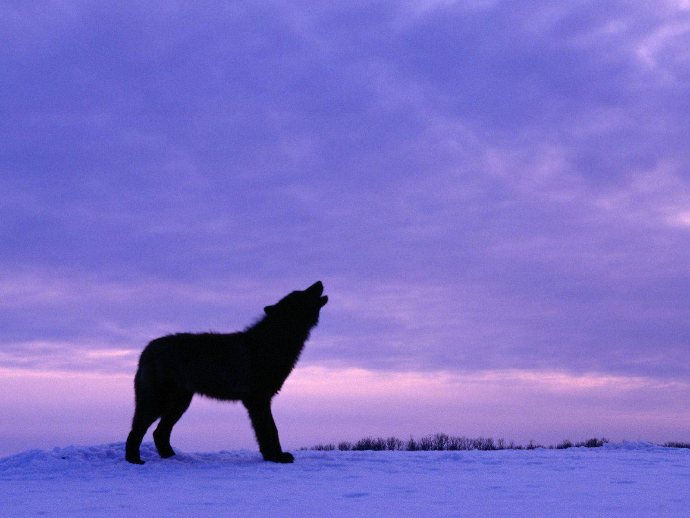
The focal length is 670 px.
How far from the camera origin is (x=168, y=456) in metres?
9.90

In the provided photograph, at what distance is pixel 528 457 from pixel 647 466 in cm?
164

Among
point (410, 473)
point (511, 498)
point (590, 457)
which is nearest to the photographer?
point (511, 498)

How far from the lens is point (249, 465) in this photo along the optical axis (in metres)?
9.09

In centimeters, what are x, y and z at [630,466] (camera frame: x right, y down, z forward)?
(397, 289, 934)

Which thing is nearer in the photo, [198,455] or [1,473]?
[1,473]

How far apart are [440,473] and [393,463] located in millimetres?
1059

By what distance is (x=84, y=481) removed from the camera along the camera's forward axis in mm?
7875

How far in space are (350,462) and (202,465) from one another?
203cm

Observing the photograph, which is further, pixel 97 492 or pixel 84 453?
pixel 84 453

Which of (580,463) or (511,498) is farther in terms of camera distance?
(580,463)

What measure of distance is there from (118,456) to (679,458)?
8.58 m

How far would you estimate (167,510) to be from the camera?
5.96m

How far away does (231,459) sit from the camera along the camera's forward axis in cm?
1013

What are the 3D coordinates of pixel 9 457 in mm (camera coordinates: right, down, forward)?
(-4745, 2800, 9492)

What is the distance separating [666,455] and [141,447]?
8417mm

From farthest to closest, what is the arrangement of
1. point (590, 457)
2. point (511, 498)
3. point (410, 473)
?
point (590, 457) > point (410, 473) > point (511, 498)

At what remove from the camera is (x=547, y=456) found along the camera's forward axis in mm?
10297

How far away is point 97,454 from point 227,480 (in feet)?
10.1

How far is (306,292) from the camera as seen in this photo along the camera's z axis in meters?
9.87

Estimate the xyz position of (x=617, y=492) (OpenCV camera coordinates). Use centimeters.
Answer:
(283, 243, 698)

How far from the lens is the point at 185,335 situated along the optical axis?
9.80 meters

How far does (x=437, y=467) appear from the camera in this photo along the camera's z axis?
898 cm
